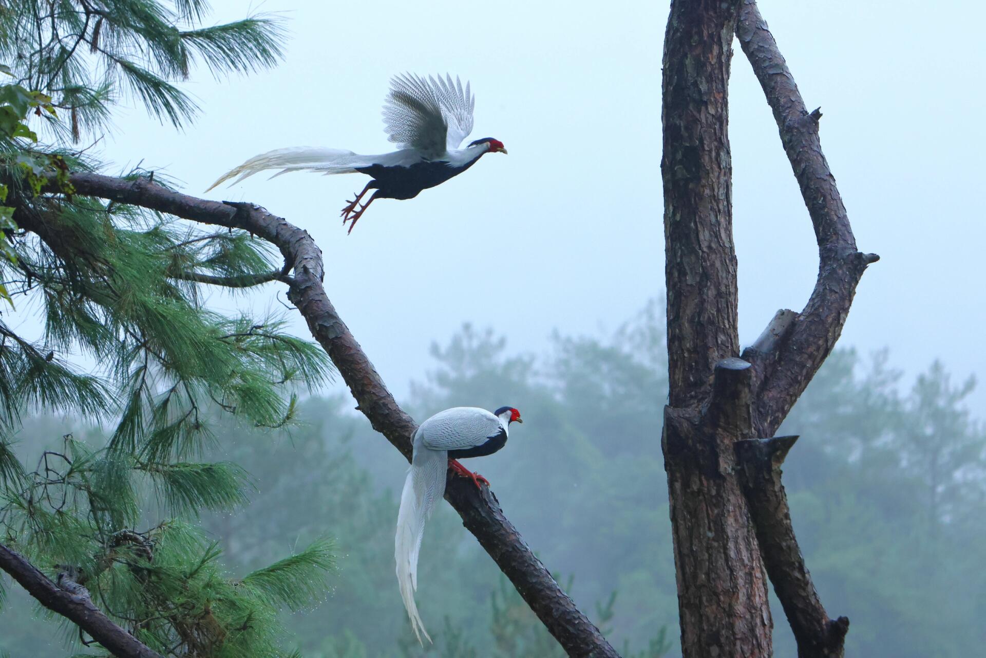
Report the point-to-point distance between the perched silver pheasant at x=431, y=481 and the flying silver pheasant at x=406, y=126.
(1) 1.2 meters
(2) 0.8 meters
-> 1
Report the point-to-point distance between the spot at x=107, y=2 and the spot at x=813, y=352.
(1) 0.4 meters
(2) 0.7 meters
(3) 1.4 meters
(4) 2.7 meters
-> 4
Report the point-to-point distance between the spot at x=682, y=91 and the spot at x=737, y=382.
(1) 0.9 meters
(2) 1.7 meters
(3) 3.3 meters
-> 1
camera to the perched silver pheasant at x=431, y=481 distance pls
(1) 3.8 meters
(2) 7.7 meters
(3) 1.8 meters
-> 1
